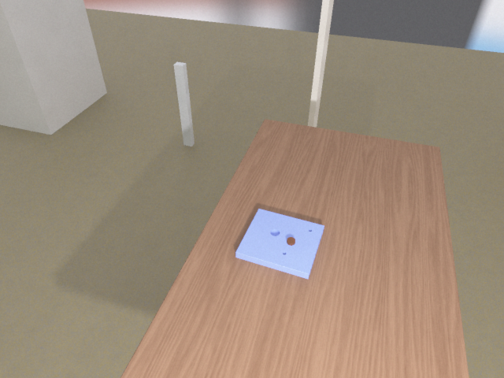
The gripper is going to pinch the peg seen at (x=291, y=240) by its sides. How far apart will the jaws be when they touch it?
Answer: 21 mm.
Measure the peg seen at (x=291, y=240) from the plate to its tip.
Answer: 8 mm.
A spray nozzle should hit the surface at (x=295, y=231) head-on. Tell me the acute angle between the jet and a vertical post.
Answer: 0°.
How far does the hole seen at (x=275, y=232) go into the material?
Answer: 9 mm.
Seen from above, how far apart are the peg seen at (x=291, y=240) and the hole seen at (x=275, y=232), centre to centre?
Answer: 50 mm.
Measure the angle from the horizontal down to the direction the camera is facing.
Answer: 40°.
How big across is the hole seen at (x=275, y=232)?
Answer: 24 mm.
